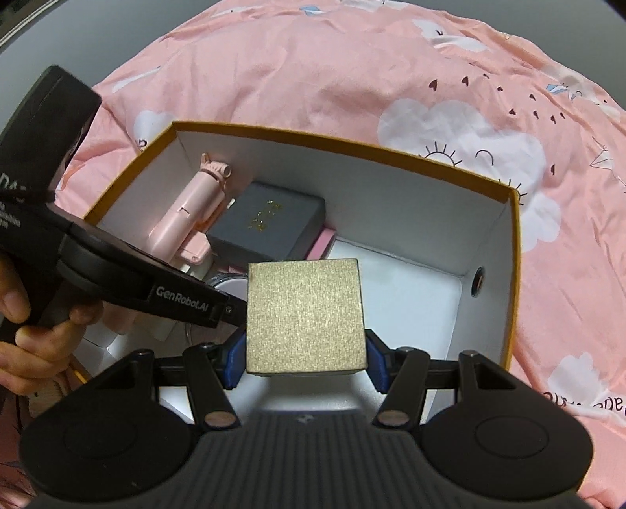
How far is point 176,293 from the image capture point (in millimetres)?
113

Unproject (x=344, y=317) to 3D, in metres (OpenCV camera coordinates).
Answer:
(0.014, 0.028, 0.129)

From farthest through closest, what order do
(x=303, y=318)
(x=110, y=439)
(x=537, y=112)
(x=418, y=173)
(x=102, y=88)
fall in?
(x=102, y=88)
(x=537, y=112)
(x=418, y=173)
(x=303, y=318)
(x=110, y=439)

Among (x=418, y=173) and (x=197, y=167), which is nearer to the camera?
(x=418, y=173)

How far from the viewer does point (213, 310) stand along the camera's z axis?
131mm

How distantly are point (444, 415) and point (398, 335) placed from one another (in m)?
0.184

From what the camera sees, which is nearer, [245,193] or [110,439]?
[110,439]

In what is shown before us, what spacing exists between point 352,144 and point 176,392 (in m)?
0.238

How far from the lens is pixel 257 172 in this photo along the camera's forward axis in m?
0.254

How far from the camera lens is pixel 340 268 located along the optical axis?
14.2 cm

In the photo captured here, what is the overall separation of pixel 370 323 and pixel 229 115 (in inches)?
11.04

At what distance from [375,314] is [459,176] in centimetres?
13.2

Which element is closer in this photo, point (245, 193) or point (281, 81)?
point (245, 193)

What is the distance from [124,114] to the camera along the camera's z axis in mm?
318

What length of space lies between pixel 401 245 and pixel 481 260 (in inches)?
2.89

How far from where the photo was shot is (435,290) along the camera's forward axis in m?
0.247

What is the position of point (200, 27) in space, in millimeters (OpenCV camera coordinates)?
(-265, -548, 512)

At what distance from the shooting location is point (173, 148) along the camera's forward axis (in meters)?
0.254

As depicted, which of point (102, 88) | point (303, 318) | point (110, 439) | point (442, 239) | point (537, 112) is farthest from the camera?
point (102, 88)

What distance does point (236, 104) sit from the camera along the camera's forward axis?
12.48 inches

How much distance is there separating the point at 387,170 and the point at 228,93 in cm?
23.8

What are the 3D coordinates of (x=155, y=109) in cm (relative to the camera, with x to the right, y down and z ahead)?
(-19.6, -18.3, 29.9)

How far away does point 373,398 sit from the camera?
20.4 cm
